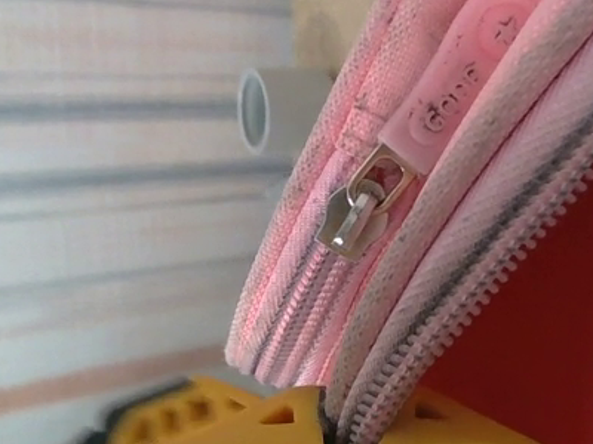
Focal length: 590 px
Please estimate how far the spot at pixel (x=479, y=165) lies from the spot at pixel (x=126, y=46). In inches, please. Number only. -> 23.6
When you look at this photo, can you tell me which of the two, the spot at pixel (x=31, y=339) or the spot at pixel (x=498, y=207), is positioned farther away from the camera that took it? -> spot at pixel (x=31, y=339)
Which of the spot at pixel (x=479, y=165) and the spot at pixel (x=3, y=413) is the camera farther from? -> spot at pixel (x=3, y=413)
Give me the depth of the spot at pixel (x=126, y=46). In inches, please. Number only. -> 23.9
